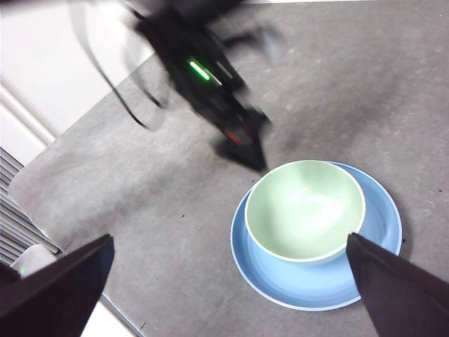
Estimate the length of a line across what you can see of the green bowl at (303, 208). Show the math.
Real size ≈ 13.5 cm
Edges: (245, 211), (364, 211)
Size in pixels = 364 - 245 = 119 px
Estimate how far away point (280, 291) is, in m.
0.363
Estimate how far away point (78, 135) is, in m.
0.759
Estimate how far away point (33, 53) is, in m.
1.209
